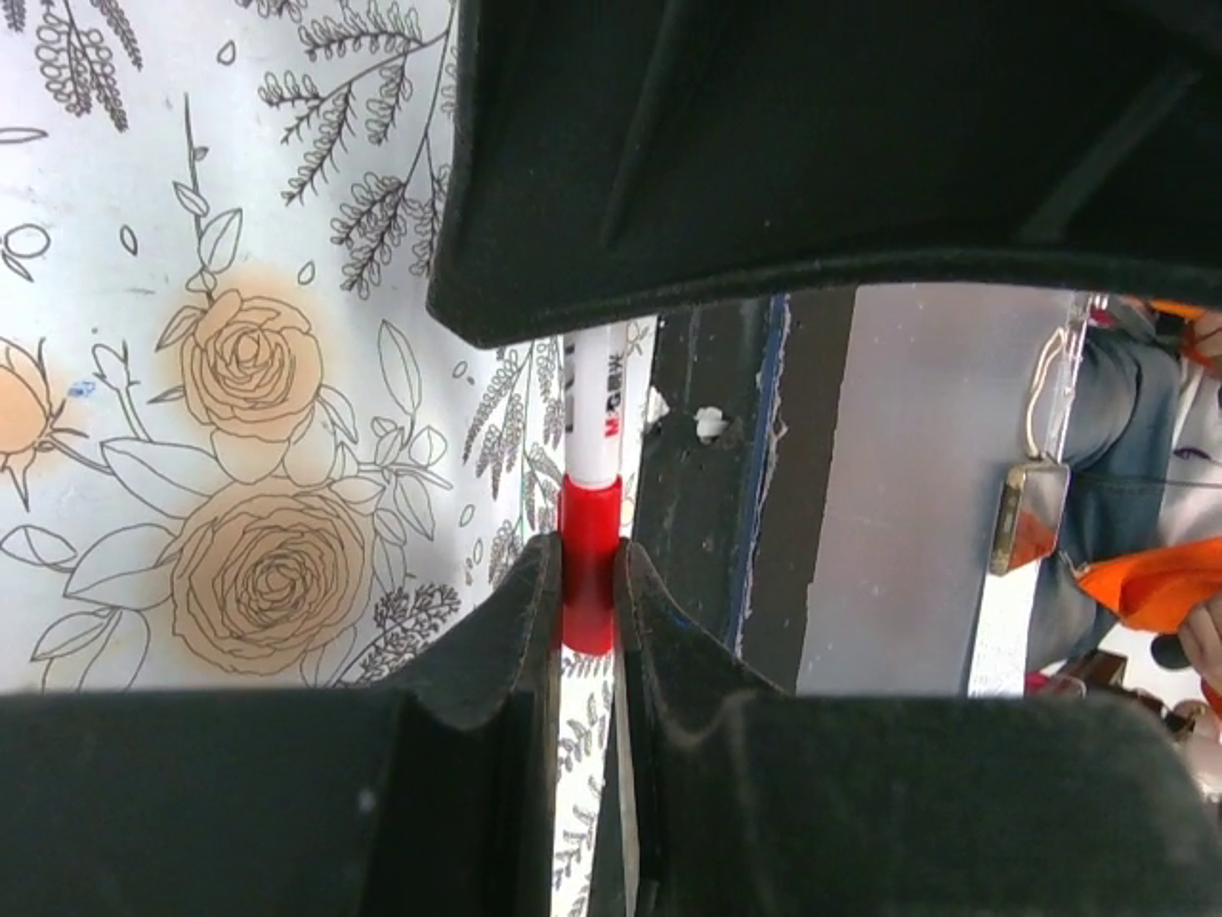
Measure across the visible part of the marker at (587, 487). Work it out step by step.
Real span ≈ 1.0 cm
Edge pixels: (562, 487), (621, 489)
Span in the image = √((621 − 562)² + (489 − 487)²) = 59 px
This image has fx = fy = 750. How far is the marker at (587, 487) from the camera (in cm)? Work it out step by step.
Depth = focal length × real span / span in the image = 750 × 1.0 / 59 = 12.7 cm
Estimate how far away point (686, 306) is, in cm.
9.5
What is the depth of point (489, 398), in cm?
17.8
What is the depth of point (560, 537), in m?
0.141
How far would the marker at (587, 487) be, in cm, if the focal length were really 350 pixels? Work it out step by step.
Depth = focal length × real span / span in the image = 350 × 1.0 / 59 = 5.9 cm
